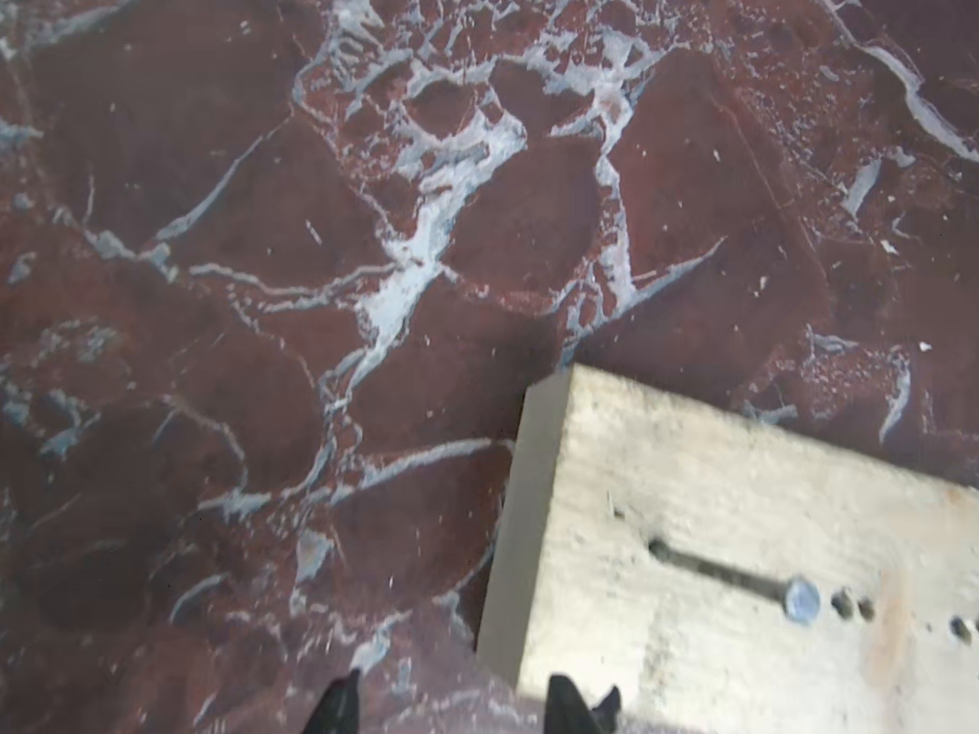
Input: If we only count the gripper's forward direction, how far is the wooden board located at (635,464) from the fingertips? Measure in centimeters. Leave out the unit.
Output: 7.4
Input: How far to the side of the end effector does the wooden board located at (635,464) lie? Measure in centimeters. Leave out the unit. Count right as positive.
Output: 5.1
